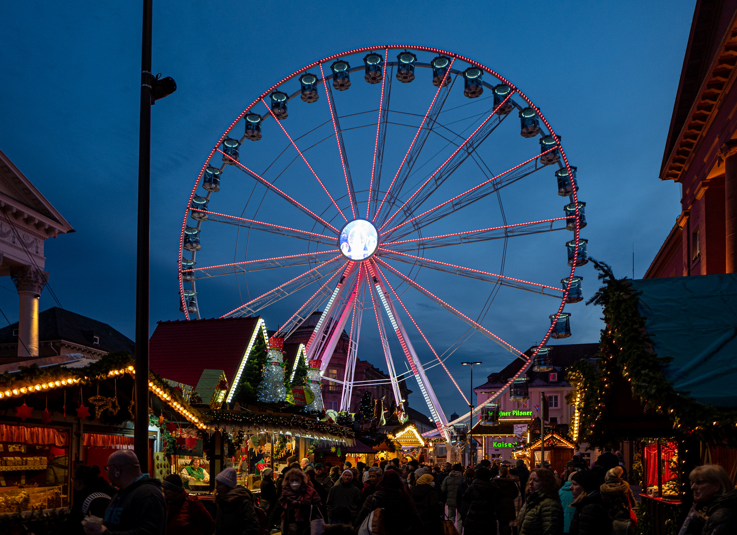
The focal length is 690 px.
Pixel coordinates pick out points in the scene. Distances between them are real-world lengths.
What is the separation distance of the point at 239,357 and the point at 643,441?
9777 mm

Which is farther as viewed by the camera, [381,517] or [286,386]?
[286,386]

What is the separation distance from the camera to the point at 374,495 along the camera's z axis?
661cm

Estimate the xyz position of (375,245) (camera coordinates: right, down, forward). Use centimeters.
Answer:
(23, -75, 2425)

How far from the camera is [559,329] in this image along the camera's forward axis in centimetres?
2403

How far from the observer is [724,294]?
7719mm

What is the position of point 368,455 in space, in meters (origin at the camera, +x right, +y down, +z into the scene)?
(-0.01, 7.95, 29.27)

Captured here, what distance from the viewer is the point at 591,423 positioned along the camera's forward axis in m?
7.77

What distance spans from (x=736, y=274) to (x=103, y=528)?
7330 millimetres

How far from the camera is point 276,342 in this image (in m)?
19.4

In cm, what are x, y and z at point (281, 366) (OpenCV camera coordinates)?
(-242, 277, 1942)

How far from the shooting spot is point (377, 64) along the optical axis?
24531mm

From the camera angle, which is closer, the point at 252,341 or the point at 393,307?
the point at 252,341

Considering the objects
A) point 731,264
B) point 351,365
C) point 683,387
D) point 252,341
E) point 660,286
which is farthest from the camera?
point 351,365

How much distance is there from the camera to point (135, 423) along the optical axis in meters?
6.95

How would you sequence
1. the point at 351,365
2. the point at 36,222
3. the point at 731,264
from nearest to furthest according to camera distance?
the point at 731,264 < the point at 36,222 < the point at 351,365

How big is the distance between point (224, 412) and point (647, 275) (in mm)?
20137

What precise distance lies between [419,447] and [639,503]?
25.5 meters

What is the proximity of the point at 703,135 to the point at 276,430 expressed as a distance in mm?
11722

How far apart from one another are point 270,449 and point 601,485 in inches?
520

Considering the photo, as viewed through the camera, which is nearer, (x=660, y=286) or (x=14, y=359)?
(x=660, y=286)

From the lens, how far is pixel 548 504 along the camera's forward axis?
677 cm

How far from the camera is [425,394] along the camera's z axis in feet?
83.1
